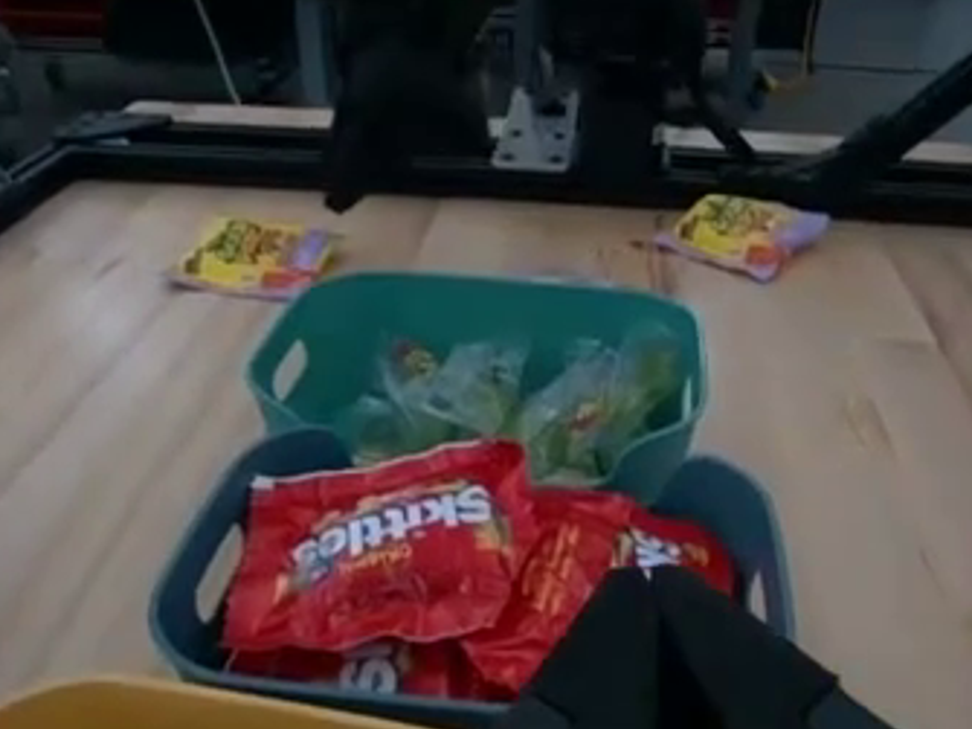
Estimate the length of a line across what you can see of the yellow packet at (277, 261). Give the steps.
Physical size: about 7.4 cm
Opposite edges: (192, 251), (325, 267)
Size in pixels = sqrt((325 - 192)^2 + (267 - 251)^2) = 134 px
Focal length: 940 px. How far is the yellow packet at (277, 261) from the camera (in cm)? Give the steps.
Distance = focal length * physical size / size in pixels = 940 * 7.4 / 134 = 51.9 cm
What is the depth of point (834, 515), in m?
0.36
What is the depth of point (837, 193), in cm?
59.9
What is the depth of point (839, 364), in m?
0.45
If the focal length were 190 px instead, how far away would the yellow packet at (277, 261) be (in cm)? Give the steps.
Distance = focal length * physical size / size in pixels = 190 * 7.4 / 134 = 10.5 cm
